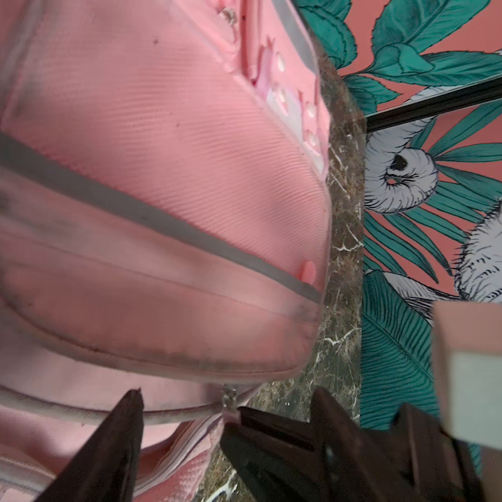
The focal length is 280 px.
Reply with right or left: which side of the bag seen at x=94, y=236 is the grey reflective strip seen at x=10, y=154 on in the image?
Left
When the bag seen at x=94, y=236 is moved to the grey reflective strip, is the motion up or down in the image?
Up
Is the gripper's fingertip position past the grey reflective strip after moving 0.07m forward? Reply YES or NO.
YES
